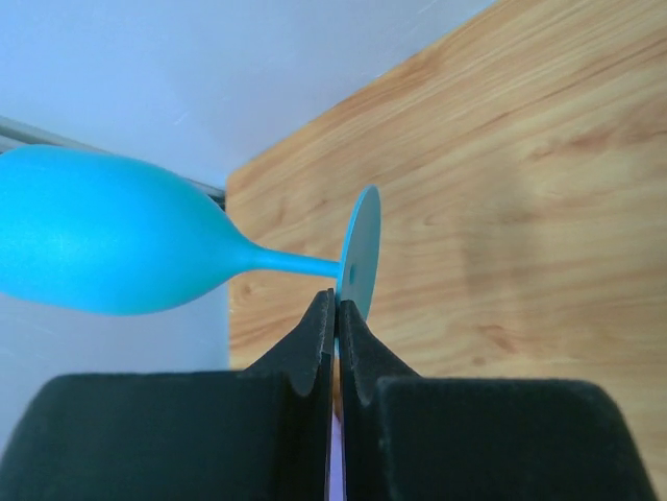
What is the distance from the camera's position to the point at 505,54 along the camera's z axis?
28.9cm

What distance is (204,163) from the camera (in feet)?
1.546

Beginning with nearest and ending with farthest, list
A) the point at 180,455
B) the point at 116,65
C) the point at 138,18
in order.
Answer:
the point at 180,455, the point at 138,18, the point at 116,65

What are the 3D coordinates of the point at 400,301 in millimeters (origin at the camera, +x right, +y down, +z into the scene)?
(46, 36, 311)

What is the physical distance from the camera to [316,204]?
0.391m

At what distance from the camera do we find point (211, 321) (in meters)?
0.502

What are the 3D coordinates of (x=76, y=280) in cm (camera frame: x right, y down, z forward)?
(-10.2, 1.0, 15.7)

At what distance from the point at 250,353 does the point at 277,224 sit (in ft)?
0.440

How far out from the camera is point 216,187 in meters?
0.524

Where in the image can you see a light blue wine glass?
(99,245)

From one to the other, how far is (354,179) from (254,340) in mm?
191

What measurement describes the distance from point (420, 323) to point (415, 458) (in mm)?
274

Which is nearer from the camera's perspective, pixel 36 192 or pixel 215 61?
pixel 36 192

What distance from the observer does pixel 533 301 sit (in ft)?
0.815

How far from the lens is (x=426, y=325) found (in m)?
0.293

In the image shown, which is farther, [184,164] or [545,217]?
[184,164]

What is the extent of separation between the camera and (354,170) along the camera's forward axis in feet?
1.199

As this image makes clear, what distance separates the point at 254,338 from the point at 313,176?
173 millimetres
